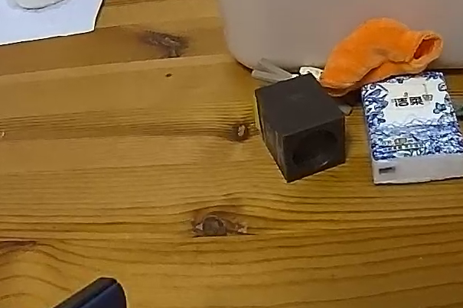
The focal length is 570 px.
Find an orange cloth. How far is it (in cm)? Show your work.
Location: (380, 52)
Edges: (323, 67), (435, 33)
Apparent span = sqrt((435 - 323)^2 + (67 - 33)^2) = 117 px
Actual span ≈ 6.1 cm
Distance = focal length * actual span / apparent span = 570 * 6.1 / 117 = 29.7 cm
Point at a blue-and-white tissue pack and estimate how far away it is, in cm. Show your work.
Location: (412, 128)
Edges: (367, 136), (458, 123)
Apparent span = sqrt((458 - 367)^2 + (136 - 123)^2) = 92 px
Actual span ≈ 4.6 cm
Distance = focal length * actual span / apparent span = 570 * 4.6 / 92 = 28.5 cm
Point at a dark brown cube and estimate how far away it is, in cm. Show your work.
Location: (300, 128)
Edges: (289, 77), (321, 172)
Apparent span = sqrt((321 - 289)^2 + (172 - 77)^2) = 100 px
Actual span ≈ 5.1 cm
Distance = focal length * actual span / apparent span = 570 * 5.1 / 100 = 29.1 cm
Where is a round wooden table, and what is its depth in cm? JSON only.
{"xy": [86, 201], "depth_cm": 28.0}
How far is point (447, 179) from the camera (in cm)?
28.4
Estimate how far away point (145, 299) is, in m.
0.24
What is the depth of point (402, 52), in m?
0.29
